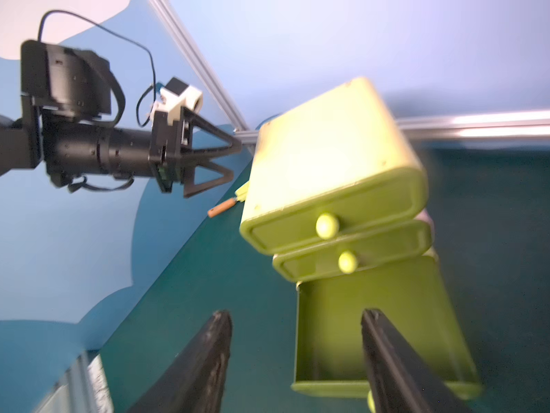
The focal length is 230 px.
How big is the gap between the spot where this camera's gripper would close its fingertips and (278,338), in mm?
335

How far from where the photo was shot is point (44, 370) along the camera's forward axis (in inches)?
24.22

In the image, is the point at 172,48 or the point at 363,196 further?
the point at 172,48

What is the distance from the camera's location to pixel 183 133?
0.958 feet

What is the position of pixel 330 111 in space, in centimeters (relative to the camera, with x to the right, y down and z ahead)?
(7.7, -12.2, 31.3)

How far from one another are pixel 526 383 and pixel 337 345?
0.199 metres

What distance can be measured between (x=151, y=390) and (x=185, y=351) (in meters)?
0.013

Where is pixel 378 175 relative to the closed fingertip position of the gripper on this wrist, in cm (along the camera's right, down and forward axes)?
(8.6, -7.6, 11.4)

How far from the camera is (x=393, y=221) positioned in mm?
239

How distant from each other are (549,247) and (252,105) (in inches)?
28.06

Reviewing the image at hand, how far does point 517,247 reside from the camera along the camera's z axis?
0.953ft

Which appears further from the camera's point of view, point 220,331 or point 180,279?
point 180,279

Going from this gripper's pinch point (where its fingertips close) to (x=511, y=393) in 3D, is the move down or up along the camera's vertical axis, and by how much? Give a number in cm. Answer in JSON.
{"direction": "down", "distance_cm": 12.8}

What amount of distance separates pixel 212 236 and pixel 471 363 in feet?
1.964

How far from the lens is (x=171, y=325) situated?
549 millimetres

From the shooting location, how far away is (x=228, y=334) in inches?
3.80

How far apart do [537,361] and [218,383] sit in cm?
33.7

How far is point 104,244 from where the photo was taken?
64.2 centimetres

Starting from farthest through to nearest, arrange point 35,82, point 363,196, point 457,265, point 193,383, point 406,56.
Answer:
point 406,56 > point 457,265 > point 35,82 > point 363,196 > point 193,383

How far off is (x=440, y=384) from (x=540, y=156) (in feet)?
1.572

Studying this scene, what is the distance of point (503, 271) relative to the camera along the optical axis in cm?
28.4

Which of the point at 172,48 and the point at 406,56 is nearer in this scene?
the point at 406,56

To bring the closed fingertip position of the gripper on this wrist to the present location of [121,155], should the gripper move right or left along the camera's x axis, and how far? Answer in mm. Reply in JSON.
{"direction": "left", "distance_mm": 195}

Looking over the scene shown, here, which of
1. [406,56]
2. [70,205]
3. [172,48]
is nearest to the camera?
[406,56]

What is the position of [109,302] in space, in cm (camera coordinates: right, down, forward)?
(-45.4, 24.4, 66.9)

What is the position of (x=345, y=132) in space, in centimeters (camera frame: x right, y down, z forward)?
(8.5, -8.2, 26.9)

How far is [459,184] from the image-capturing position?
0.381 meters
